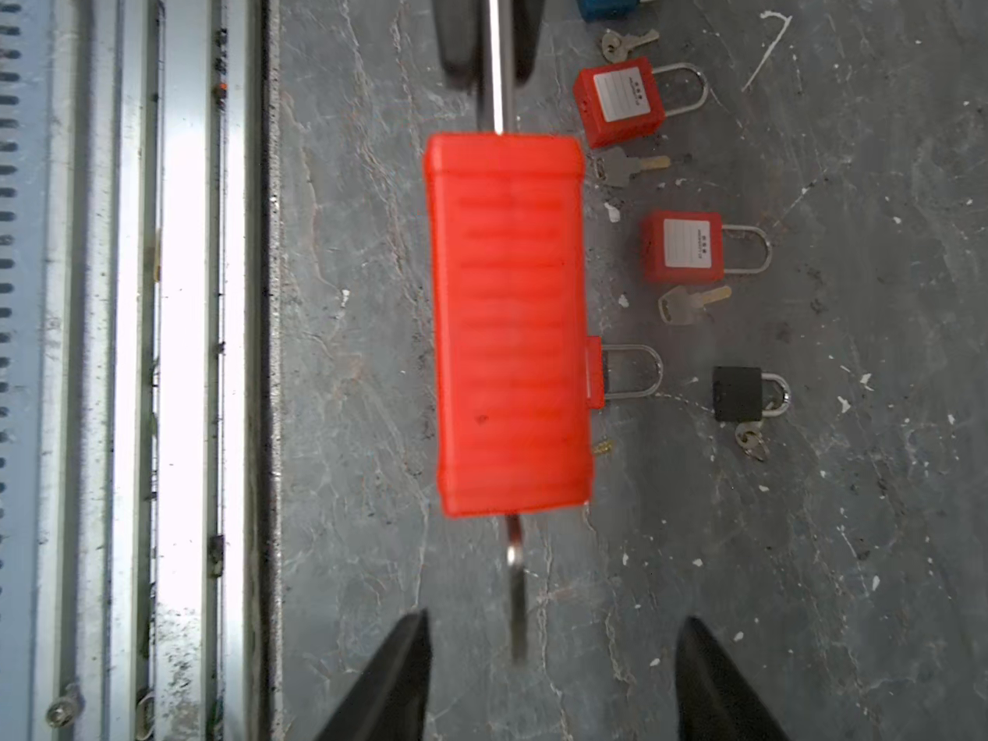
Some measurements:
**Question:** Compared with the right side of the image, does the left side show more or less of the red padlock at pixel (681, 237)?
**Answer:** less

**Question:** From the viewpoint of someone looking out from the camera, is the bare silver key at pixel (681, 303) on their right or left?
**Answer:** right

